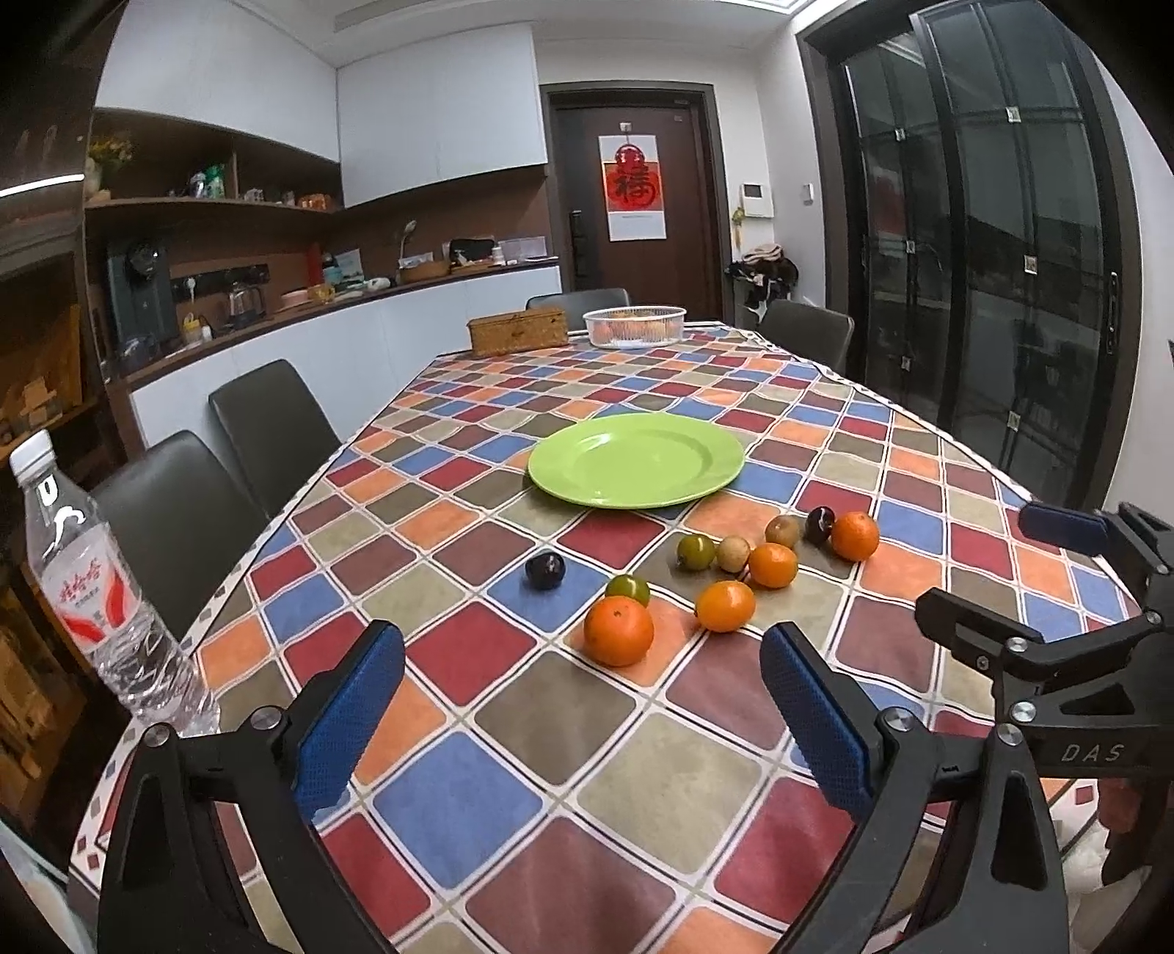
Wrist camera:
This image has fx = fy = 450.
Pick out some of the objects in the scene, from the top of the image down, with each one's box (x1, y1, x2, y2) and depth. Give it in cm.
- glass kettle: [227, 281, 265, 329], 123.7 cm
- black chair: [526, 288, 631, 331], 142.3 cm
- black chair: [758, 299, 854, 372], 82.7 cm
- clear plastic container: [584, 306, 686, 349], 101.3 cm
- brown woven basket: [467, 307, 568, 357], 109.0 cm
- black chair: [208, 360, 340, 518], 96.1 cm
- green plate: [528, 412, 745, 509], 46.8 cm
- black round fruit: [804, 506, 836, 546], 31.3 cm
- small orange fruit: [830, 511, 880, 562], 28.5 cm
- brown round fruit: [765, 515, 805, 550], 30.8 cm
- green fruit: [677, 534, 716, 572], 30.3 cm
- brown round fruit: [716, 536, 751, 574], 29.6 cm
- small orange fruit: [748, 543, 799, 589], 27.7 cm
- black round fruit: [525, 551, 566, 590], 30.7 cm
- green fruit: [605, 574, 651, 607], 27.4 cm
- small orange fruit: [695, 580, 756, 633], 24.9 cm
- small orange fruit: [583, 596, 655, 668], 23.6 cm

